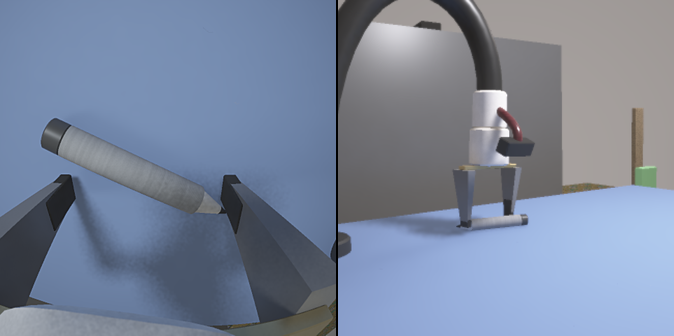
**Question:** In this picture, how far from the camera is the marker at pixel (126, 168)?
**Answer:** Around 11.2 centimetres

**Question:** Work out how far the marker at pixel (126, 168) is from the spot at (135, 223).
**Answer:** Around 5.3 centimetres

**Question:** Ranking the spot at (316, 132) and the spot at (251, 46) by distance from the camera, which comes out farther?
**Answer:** The spot at (316, 132)

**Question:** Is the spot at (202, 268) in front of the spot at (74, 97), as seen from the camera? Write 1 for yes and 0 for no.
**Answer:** 0

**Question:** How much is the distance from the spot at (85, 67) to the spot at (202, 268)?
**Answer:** Around 17.6 centimetres

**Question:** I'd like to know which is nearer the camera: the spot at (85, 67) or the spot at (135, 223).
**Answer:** The spot at (85, 67)

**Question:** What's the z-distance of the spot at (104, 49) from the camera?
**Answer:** Around 10.2 centimetres

